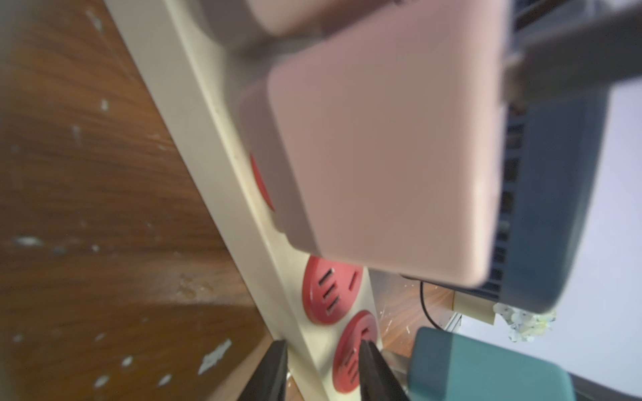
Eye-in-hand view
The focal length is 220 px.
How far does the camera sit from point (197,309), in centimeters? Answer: 8.1 cm
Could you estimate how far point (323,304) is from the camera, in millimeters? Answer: 82 mm
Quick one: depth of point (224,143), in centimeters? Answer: 5.5 cm
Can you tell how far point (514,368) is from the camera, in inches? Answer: 3.0 in
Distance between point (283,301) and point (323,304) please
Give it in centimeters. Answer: 1.5 cm
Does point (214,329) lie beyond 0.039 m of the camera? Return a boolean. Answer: true
